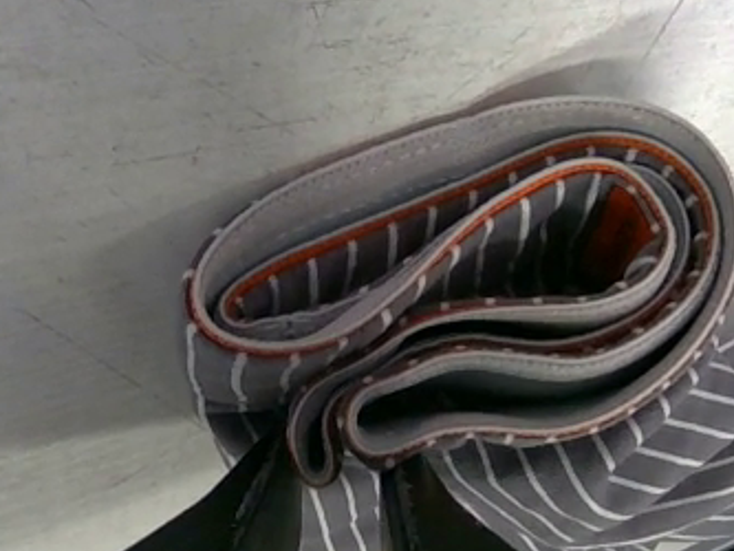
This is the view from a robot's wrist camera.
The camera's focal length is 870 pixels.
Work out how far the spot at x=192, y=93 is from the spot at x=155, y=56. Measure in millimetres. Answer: roughly 7 millimetres
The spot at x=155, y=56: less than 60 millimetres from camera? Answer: nope
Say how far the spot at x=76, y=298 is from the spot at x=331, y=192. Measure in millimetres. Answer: roughly 37 millimetres
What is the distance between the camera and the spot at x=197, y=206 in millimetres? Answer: roughly 115 millimetres
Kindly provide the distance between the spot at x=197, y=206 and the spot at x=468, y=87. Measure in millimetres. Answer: roughly 41 millimetres
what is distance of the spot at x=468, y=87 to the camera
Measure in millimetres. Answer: roughly 122 millimetres
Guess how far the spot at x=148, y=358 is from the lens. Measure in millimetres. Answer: roughly 131 millimetres
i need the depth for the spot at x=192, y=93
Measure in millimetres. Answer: roughly 102 millimetres
